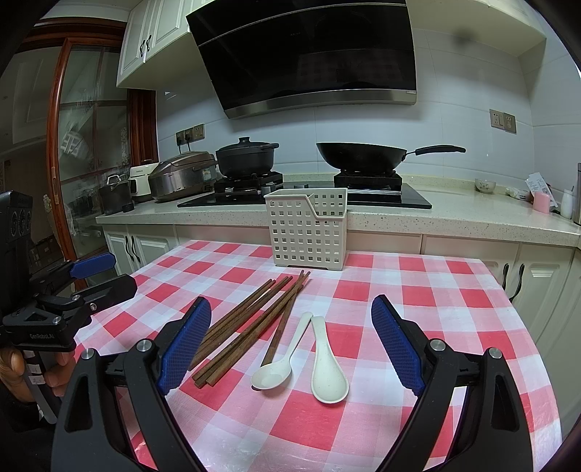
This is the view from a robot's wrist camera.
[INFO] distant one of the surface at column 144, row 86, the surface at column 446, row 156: The surface at column 144, row 86.
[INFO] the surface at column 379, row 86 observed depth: 69.5 centimetres.
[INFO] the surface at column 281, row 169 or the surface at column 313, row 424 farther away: The surface at column 281, row 169.
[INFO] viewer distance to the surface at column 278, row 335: 26.6 centimetres.
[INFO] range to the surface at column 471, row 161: 74.4 centimetres.
